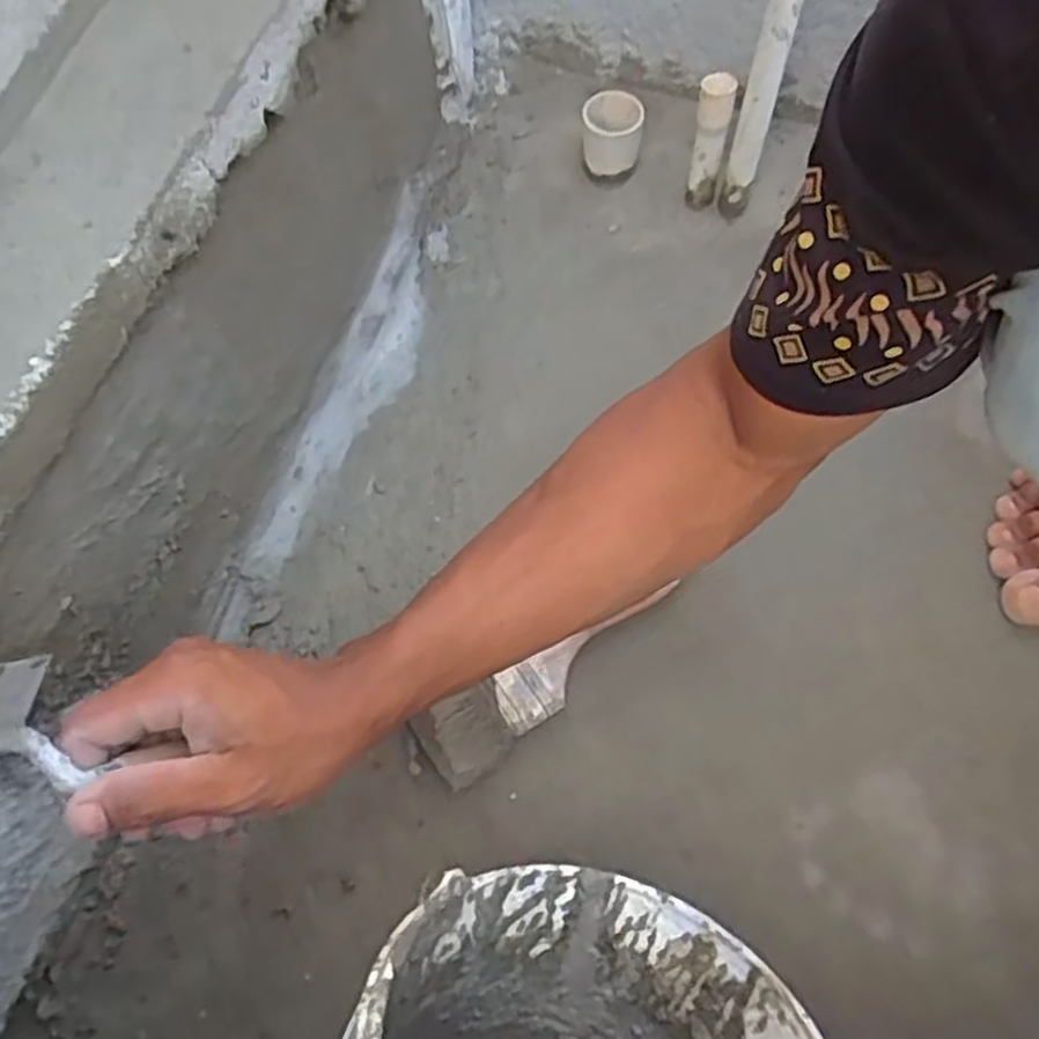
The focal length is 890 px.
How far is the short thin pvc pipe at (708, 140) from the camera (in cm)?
68.4
